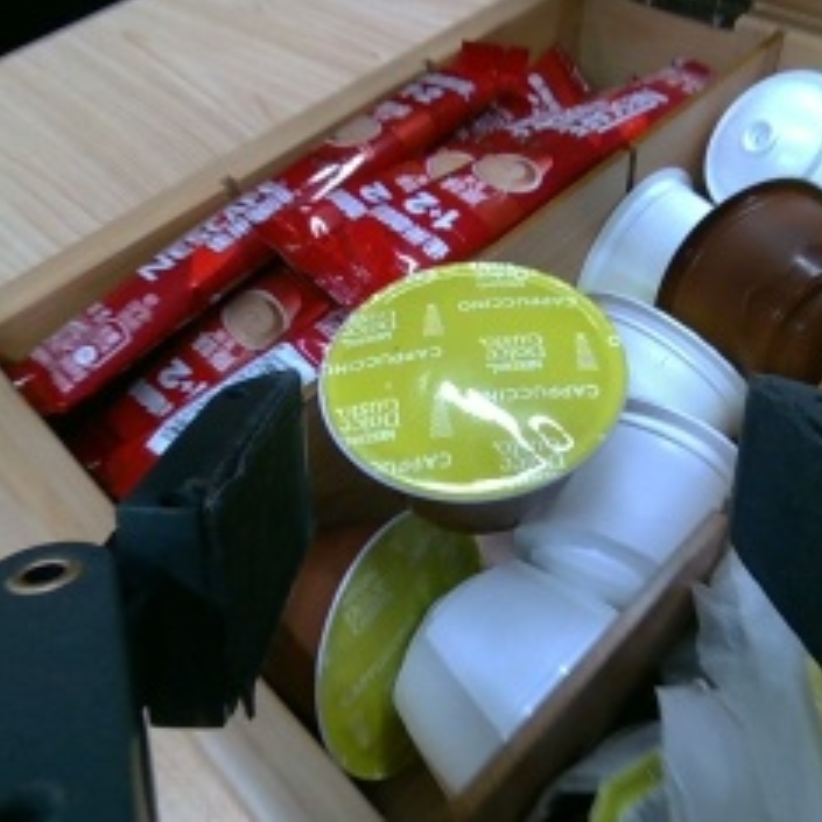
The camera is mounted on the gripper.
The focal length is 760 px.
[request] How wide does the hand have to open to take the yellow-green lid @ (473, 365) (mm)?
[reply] 52 millimetres.
